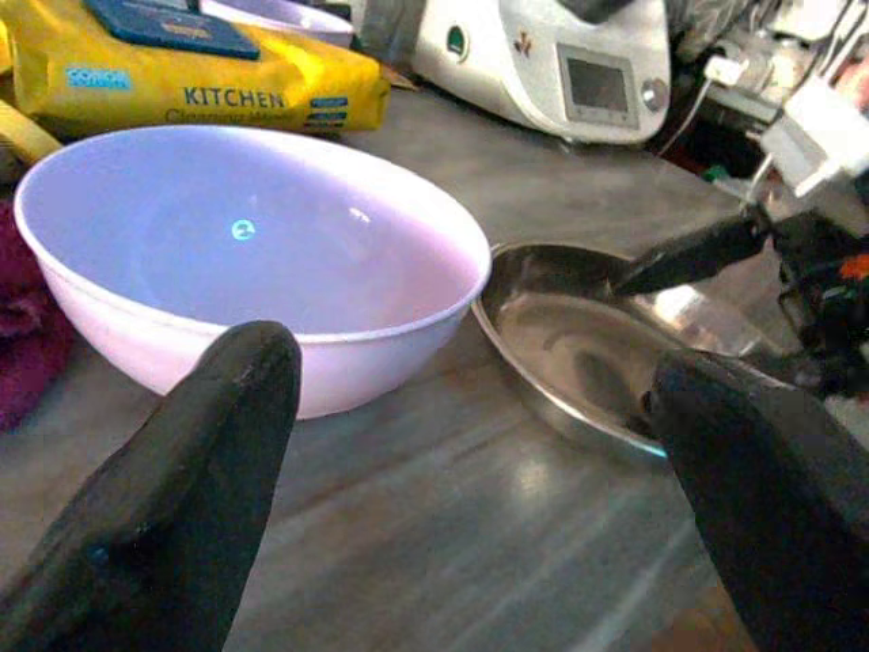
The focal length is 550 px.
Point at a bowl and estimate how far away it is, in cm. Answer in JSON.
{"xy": [170, 237], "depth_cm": 21.2}
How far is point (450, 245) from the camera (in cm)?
22.3
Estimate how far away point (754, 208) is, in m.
0.267
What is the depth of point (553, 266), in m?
0.304
